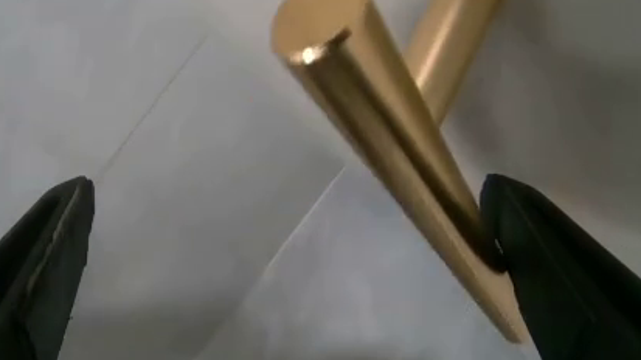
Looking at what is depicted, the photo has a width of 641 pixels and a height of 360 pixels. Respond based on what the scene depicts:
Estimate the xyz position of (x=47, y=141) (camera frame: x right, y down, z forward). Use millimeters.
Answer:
(-296, -42, 515)

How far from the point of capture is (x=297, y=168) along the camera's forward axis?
0.807m

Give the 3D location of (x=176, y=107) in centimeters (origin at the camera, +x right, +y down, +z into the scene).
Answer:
(-17.6, -8.8, 60.2)

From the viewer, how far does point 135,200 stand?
62.8 centimetres

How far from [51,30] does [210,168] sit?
27.6 centimetres

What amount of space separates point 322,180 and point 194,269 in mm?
259

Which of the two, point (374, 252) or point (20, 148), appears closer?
point (20, 148)

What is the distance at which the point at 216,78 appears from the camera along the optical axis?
2.030 ft

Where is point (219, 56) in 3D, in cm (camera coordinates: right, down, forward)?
(-12.3, -14.9, 60.6)

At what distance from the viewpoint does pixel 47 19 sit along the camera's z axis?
1.514 ft

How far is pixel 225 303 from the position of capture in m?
0.859

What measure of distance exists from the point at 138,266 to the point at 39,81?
0.994 ft

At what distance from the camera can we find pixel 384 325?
2.519 ft

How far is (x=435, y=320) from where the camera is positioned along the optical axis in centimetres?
73.6

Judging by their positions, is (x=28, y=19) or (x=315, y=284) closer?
(x=28, y=19)

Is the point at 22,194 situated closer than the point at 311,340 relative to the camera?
Yes

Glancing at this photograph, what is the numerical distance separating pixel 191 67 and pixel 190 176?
0.153 metres

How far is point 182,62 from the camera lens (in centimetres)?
57.6

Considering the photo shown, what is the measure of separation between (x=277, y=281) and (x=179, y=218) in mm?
258

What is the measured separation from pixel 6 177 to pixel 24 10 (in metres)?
0.177

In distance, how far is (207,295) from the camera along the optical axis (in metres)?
0.814
